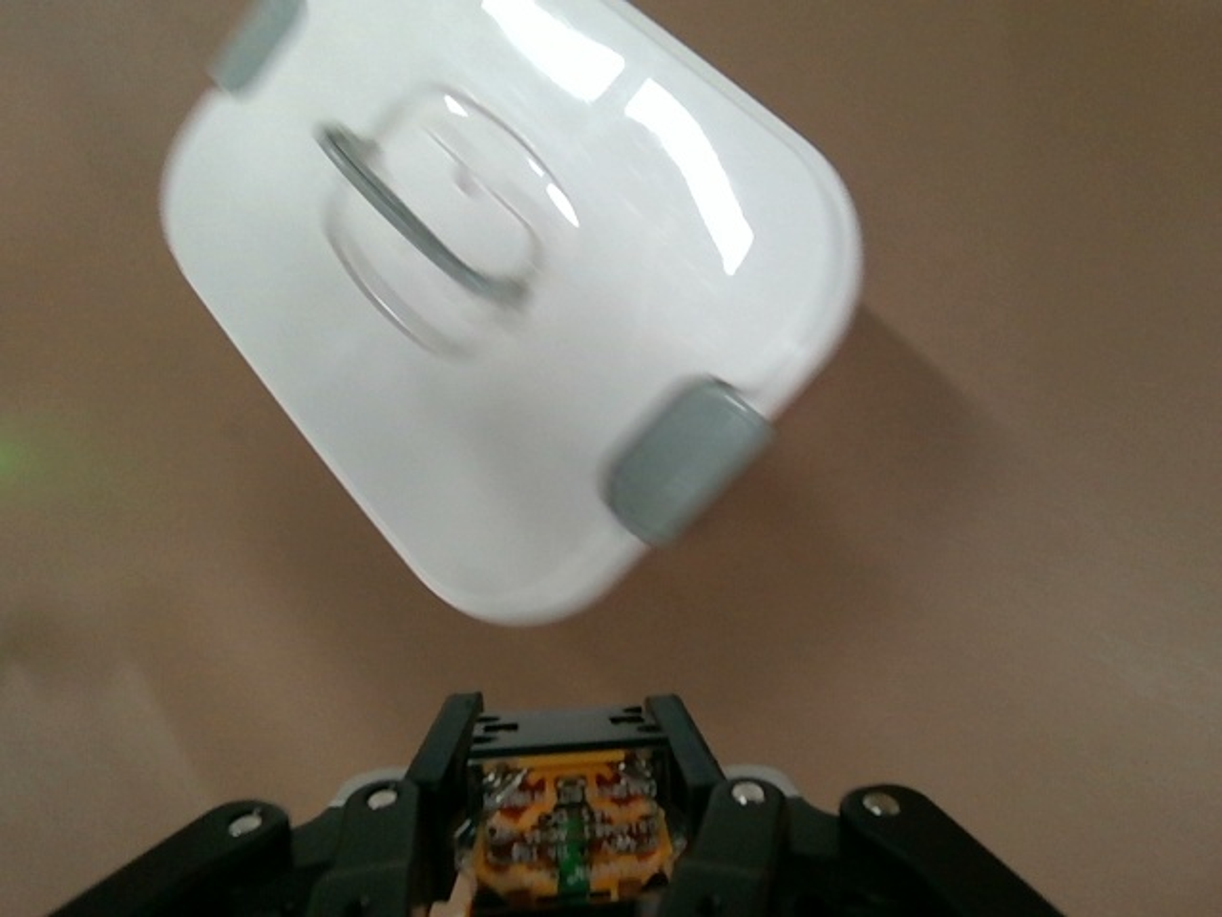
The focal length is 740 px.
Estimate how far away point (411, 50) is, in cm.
34.2
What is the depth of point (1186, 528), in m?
0.352
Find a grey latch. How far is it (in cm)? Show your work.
Pixel: (707, 434)
Endpoints: (621, 523), (741, 399)
Span in the image = sqrt((741 - 621)^2 + (523 - 399)^2) = 173 px
Physical span ≈ 6.5 cm
Depth = focal length * physical span / span in the image = 740 * 6.5 / 173 = 27.8 cm
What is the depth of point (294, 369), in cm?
35.9
